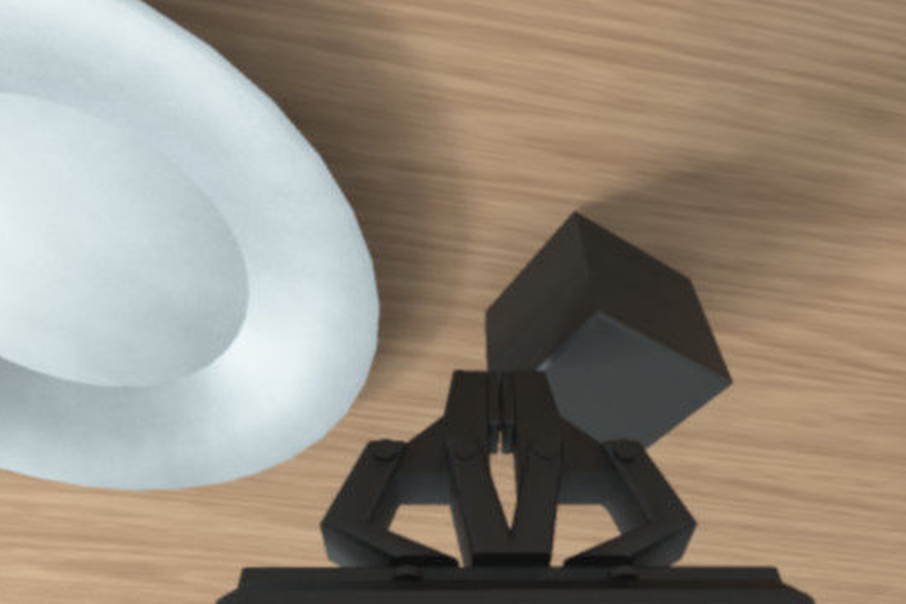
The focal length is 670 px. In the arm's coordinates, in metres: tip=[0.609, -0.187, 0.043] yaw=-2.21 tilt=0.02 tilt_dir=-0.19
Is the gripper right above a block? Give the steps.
Block: at (608, 334)
Spot straight below the gripper: (491, 254)
Error right in the picture ≈ 0.025 m
Error up in the picture ≈ 0.008 m (measured in the arm's xy plane; from this camera angle, the point appears below the landing spot)
Picture right, in the arm's axes = (cos(yaw), sin(yaw)) = (cos(-2.21), sin(-2.21)) = (-0.597, -0.803)
Picture up, in the arm's axes = (-sin(yaw), cos(yaw)) = (0.803, -0.597)
Move = error right × picture right + error up × picture up = 0.025 × (-0.597, -0.803) + 0.008 × (0.803, -0.597) = (-0.009, -0.025) m
New position = tip + move = (0.609, -0.187) + (-0.009, -0.025) = (0.600, -0.212) m
Distance to move = √((-0.009)² + (-0.025)²) = 0.027 m
Lined up (within 0.02 m)? 0.027 ≥ 0.02, so no
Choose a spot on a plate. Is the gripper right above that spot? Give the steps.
Plate: at (125, 252)
Spot straight below the gripper: (491, 254)
Error right in the picture ≈ -0.100 m
Error up in the picture ≈ 0.002 m
Picture right, in the arm's axes = (cos(yaw), sin(yaw)) = (cos(-2.21), sin(-2.21)) = (-0.597, -0.803)
Picture up, in the arm's axes = (-sin(yaw), cos(yaw)) = (0.803, -0.597)
Move = error right × picture right + error up × picture up = -0.100 × (-0.597, -0.803) + 0.002 × (0.803, -0.597) = (0.061, 0.079) m
New position = tip + move = (0.609, -0.187) + (0.061, 0.079) = (0.670, -0.108) m
Distance to move = √(0.061² + 0.079²) = 0.100 m
Lined up (within 0.02 m)? 0.100 ≥ 0.02, so no
